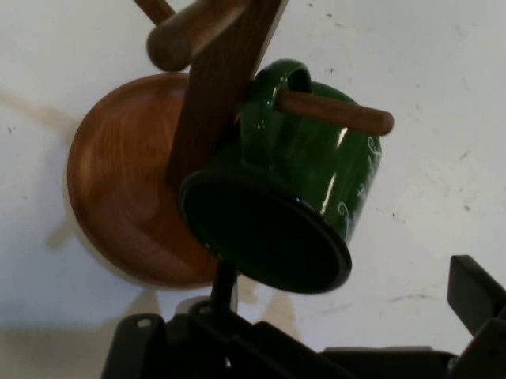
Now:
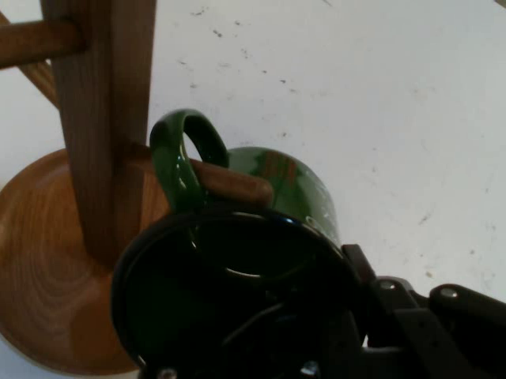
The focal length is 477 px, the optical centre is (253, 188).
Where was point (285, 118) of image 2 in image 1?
[332, 53]
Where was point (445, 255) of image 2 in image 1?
[482, 189]
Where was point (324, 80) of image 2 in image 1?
[369, 15]
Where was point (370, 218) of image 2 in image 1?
[413, 153]
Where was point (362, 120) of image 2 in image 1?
[406, 56]
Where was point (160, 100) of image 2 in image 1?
hidden
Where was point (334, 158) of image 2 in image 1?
[379, 94]
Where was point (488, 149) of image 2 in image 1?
out of view
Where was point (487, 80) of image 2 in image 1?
out of view
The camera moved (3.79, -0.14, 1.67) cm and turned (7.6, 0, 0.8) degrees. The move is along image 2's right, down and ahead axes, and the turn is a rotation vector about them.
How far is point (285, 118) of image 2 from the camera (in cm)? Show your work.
Match in image 1: (332, 53)
Lens distortion: small
With the camera's turn undone = (332, 53) rotated by (-7.6, 0, -0.8) degrees = (328, 118)
Disparity in x = 328 - 285 = 43 px
Pixels from centre = 328 - 253 = 75 px
Depth = (focal length × move right - pixels from centre × move ahead) / disparity = (477 × 3.79 - 75 × 1.67) / 43 = (1807.83 - 125.25) / 43 = 1682.58 / 43 = 39.1 cm
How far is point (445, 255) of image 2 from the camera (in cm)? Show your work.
Match in image 1: (482, 189)
Lens distortion: small
With the camera's turn undone = (482, 189) rotated by (-7.6, 0, -0.8) degrees = (484, 249)
Disparity in x = 484 - 445 = 39 px
Pixels from centre = 484 - 253 = 231 px
Depth = (focal length × move right - pixels from centre × move ahead) / disparity = (477 × 3.79 - 231 × 1.67) / 39 = (1807.83 - 385.77) / 39 = 1422.06 / 39 = 36.5 cm
